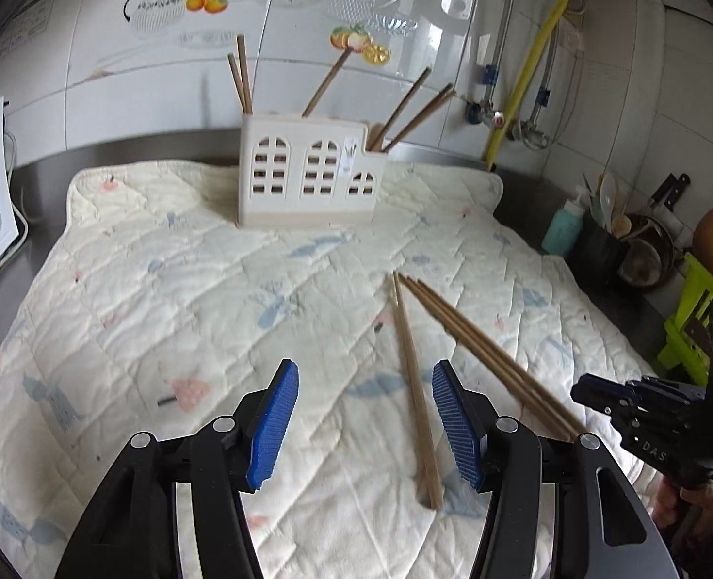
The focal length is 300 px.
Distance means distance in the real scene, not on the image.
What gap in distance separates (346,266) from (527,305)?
22.8 cm

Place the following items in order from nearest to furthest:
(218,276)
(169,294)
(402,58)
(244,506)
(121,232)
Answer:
(244,506), (169,294), (218,276), (121,232), (402,58)

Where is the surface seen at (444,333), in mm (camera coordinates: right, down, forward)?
(80, 41, 264)

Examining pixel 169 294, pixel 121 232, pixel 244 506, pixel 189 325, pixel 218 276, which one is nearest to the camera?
pixel 244 506

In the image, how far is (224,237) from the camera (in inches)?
12.93

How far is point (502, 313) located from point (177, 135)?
1.611 feet

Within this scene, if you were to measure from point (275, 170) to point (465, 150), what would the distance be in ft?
1.260

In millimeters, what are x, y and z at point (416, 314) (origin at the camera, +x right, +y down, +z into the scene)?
(57, 24, 279)

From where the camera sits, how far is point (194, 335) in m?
0.208

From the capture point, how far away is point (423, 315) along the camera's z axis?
28.0cm

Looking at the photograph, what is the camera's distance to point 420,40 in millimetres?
352

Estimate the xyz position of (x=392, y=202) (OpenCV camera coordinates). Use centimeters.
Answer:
(6.1, -14.8, 49.2)

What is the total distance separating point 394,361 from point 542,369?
15.2 centimetres

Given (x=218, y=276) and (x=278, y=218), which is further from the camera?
(x=278, y=218)

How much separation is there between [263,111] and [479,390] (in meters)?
0.446

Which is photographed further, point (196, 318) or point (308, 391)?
point (196, 318)

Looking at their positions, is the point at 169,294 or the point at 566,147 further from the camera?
the point at 566,147

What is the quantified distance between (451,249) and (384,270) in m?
0.136

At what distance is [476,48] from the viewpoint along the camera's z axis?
374 millimetres

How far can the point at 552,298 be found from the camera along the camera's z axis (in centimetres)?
35.0

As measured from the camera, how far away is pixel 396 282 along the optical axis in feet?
1.022

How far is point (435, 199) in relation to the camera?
0.514 metres

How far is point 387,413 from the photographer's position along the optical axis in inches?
7.45
